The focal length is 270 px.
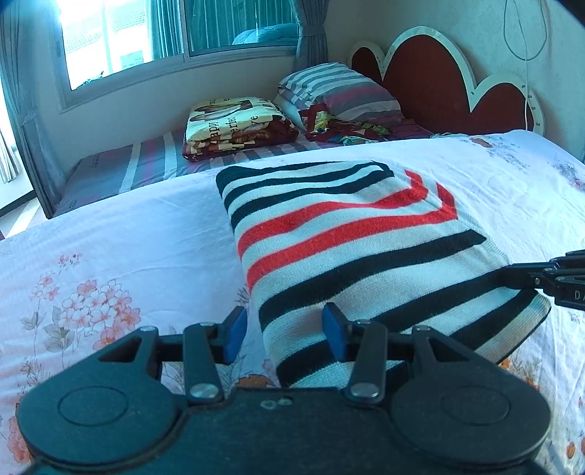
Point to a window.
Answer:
(154, 37)

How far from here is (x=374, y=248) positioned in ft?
0.597

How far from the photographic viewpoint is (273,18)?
155.5cm

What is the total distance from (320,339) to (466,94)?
55.78 inches

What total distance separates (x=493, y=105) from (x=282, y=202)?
1.268 meters

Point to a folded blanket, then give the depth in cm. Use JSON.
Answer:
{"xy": [234, 124], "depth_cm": 105.7}

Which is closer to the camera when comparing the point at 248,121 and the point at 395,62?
the point at 248,121

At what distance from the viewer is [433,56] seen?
3.276 ft

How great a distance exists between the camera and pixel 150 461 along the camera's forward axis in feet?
0.120

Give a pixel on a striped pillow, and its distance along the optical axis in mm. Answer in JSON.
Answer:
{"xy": [340, 91], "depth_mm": 1149}

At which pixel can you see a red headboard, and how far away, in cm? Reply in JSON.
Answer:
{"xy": [439, 88], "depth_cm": 107.1}

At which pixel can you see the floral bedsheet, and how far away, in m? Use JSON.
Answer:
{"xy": [91, 263], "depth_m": 0.241}

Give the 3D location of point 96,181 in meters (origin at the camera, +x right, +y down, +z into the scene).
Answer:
(-0.919, -0.324, 1.057)

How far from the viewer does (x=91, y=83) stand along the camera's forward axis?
3.618ft

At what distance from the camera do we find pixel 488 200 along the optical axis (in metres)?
0.325

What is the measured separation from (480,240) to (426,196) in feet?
0.240

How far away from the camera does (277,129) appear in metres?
1.104

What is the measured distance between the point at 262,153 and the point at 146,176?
20.23 inches

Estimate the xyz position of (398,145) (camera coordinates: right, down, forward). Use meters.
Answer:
(0.219, -0.199, 0.469)

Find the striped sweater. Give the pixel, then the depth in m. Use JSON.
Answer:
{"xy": [351, 249], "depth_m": 0.183}

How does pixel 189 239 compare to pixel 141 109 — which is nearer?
pixel 189 239

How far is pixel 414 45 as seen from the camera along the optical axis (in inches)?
41.94

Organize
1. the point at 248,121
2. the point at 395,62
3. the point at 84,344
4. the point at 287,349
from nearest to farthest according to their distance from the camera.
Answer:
1. the point at 287,349
2. the point at 84,344
3. the point at 248,121
4. the point at 395,62
